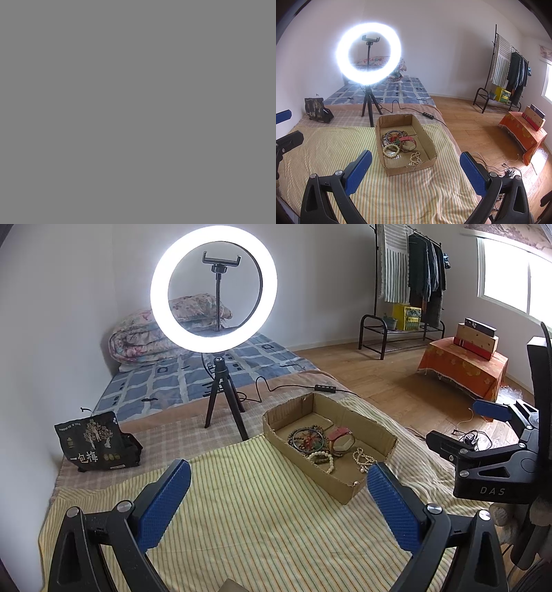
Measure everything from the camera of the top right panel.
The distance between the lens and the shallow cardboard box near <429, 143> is 0.363 metres.
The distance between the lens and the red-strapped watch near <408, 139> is 0.356 metres.
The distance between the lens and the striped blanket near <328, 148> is 0.323 metres.
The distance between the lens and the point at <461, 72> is 1.663 metres.
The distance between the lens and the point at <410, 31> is 1.220 metres.
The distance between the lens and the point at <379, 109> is 0.564 metres.
